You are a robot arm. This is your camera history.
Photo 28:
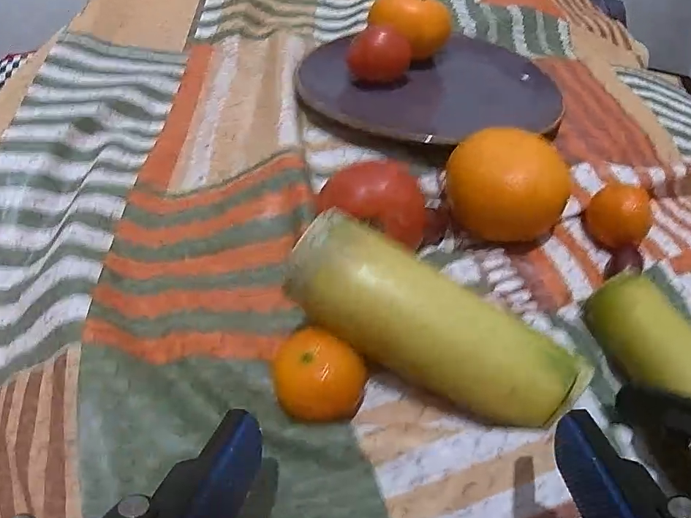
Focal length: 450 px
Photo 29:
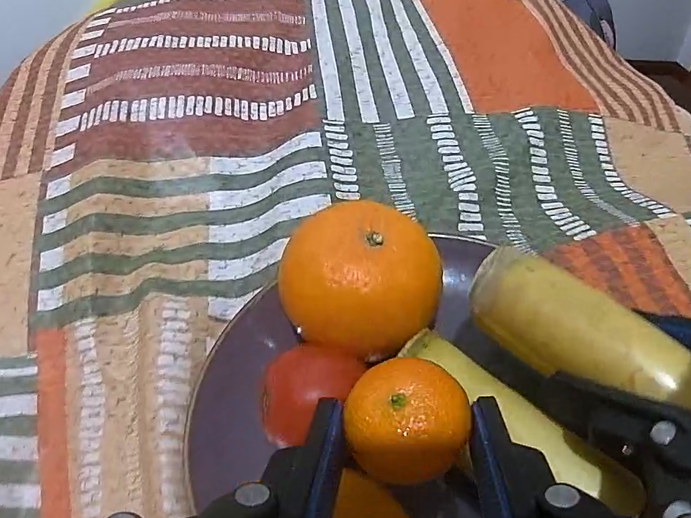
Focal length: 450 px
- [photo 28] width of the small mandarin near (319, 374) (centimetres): 3.5
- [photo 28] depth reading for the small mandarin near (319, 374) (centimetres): 14.5
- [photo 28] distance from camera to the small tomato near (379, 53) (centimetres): 27.5
